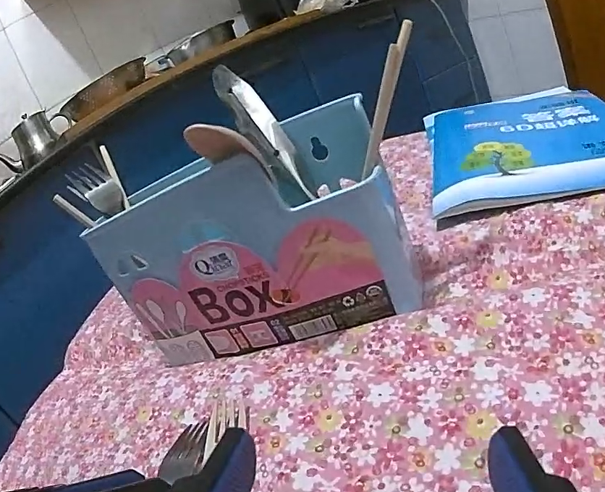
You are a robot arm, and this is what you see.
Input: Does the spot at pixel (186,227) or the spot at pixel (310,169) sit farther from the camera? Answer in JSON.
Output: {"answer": "spot at pixel (310,169)"}
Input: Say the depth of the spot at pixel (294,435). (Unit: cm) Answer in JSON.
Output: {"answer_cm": 19.0}
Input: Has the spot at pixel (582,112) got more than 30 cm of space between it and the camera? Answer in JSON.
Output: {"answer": true}
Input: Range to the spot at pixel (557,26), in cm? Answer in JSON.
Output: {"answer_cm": 106.8}
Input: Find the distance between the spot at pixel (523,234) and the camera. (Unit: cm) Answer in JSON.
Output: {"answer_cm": 24.9}
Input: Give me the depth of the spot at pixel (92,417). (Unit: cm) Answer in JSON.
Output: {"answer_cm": 29.1}
